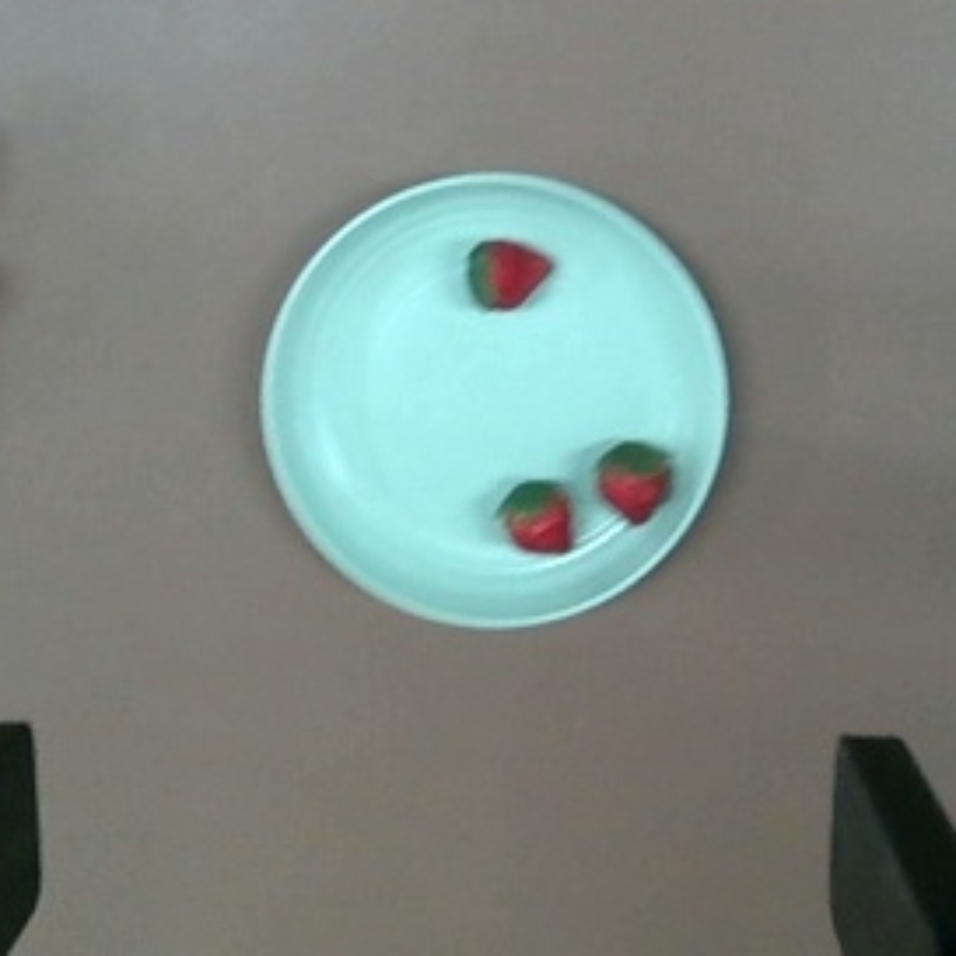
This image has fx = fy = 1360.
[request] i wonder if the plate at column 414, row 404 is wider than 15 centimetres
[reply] yes
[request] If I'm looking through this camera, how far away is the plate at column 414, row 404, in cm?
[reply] 60.8 centimetres
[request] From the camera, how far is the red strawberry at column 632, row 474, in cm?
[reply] 58.3 centimetres
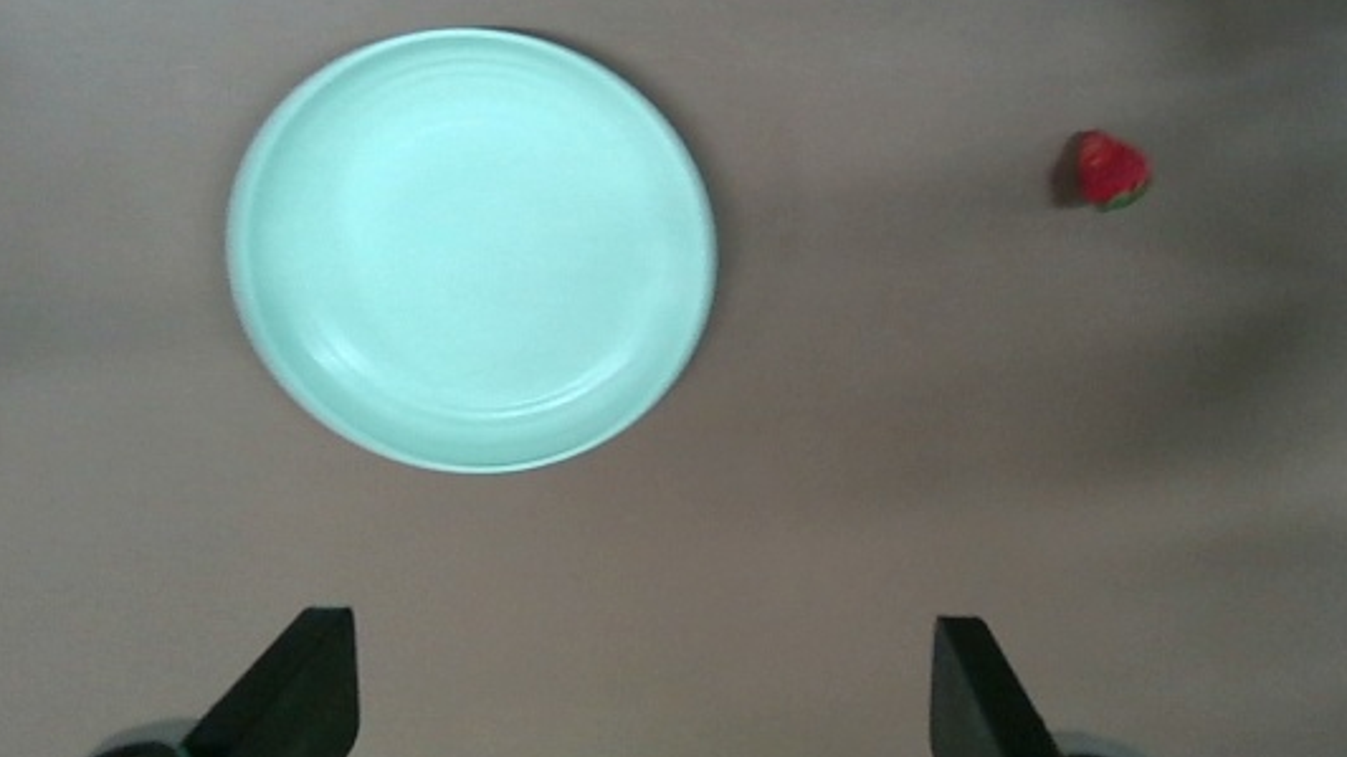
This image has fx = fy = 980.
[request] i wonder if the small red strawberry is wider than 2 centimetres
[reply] yes
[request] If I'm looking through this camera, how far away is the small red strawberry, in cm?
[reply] 44.5 centimetres
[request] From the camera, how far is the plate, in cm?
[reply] 43.4 centimetres
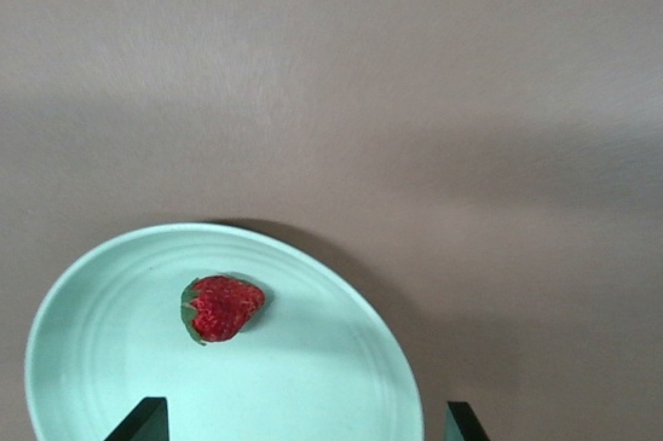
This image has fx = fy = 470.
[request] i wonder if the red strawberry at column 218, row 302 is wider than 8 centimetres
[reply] no
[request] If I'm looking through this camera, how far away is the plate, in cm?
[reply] 23.7 centimetres
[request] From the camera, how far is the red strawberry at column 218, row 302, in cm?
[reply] 20.7 centimetres
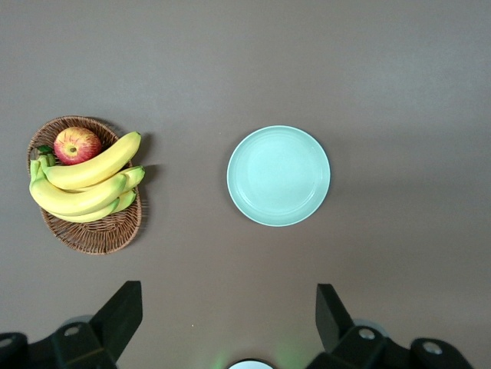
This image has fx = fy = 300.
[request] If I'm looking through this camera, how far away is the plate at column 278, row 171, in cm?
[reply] 59.3 centimetres
